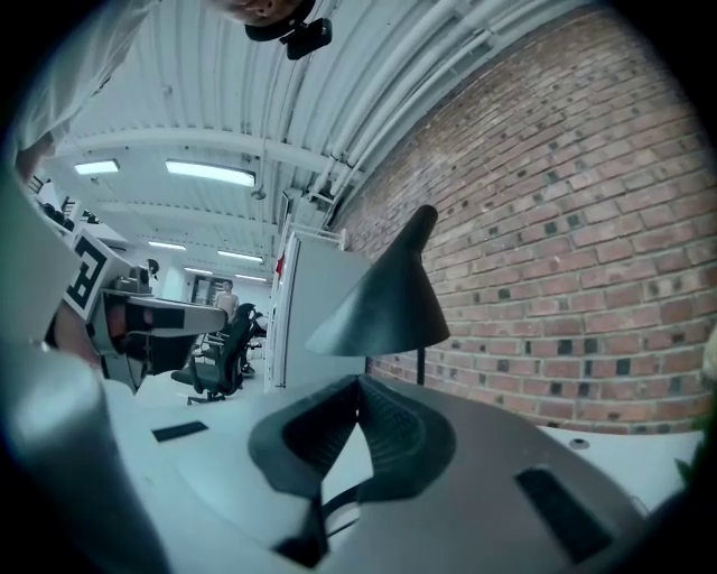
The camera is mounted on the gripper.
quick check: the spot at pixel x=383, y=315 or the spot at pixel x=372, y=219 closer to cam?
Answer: The spot at pixel x=383, y=315
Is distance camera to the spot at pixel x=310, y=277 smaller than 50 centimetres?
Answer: No
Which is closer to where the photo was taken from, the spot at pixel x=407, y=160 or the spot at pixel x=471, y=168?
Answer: The spot at pixel x=471, y=168
